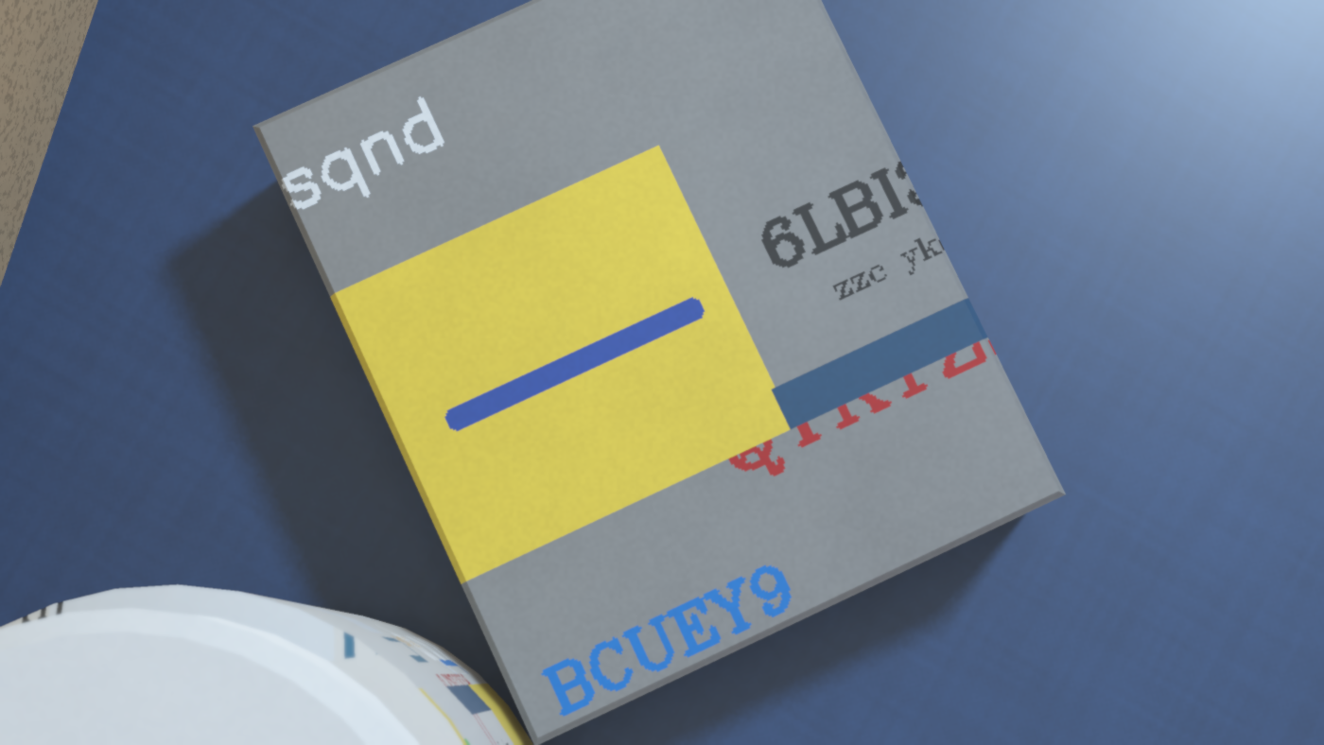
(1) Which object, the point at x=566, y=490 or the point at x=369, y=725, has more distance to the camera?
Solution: the point at x=566, y=490
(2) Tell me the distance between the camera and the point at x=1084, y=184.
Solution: approximately 30.9 centimetres
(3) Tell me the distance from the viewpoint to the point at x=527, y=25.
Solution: approximately 28.3 centimetres
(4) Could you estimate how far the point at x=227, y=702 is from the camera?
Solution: approximately 18.3 centimetres
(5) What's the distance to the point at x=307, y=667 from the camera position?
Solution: approximately 18.5 centimetres
